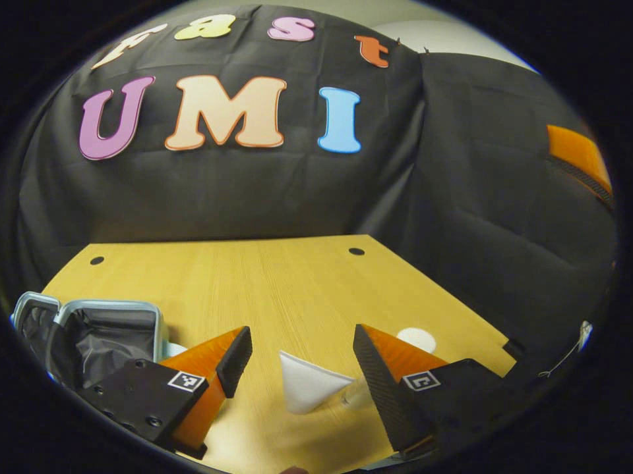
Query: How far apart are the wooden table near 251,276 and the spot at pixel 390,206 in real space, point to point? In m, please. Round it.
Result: About 0.63 meters
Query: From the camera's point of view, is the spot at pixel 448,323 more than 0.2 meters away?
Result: Yes
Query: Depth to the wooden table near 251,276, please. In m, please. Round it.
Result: About 0.49 meters
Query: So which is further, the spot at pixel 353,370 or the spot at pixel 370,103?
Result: The spot at pixel 370,103
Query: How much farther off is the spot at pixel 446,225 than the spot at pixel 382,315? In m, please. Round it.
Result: About 0.41 meters
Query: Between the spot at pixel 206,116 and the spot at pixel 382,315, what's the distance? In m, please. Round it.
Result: About 0.77 meters
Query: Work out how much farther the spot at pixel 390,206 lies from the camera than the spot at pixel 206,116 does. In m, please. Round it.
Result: About 0.36 meters
